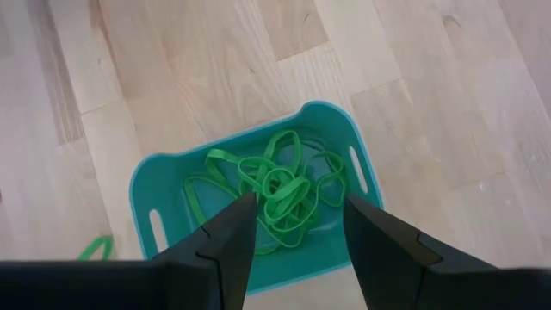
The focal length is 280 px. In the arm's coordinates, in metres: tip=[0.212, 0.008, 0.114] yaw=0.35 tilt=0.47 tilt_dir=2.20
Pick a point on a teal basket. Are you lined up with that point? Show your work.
Teal basket: pixel (164, 194)
Where the gripper would land: (310, 193)
Offset right in the picture ≈ -0.109 m
Offset up in the picture ≈ -0.002 m
Picture right, in the arm's axes = (cos(yaw), sin(yaw)) = (cos(0.35), sin(0.35)) = (0.939, 0.343)
Picture up, in the arm's axes = (-sin(yaw), cos(yaw)) = (-0.343, 0.939)
Move = offset right · picture right + offset up · picture up = -0.109 · (0.939, 0.343) + (-0.002) · (-0.343, 0.939) = (-0.102, -0.039) m
Goal = tip + move = (0.212, 0.008) + (-0.102, -0.039) = (0.110, -0.031) m
Distance to move = √((-0.102)² + (-0.039)²) = 0.109 m
Lined up (within 0.02 m)? 0.109 ≥ 0.02, so no
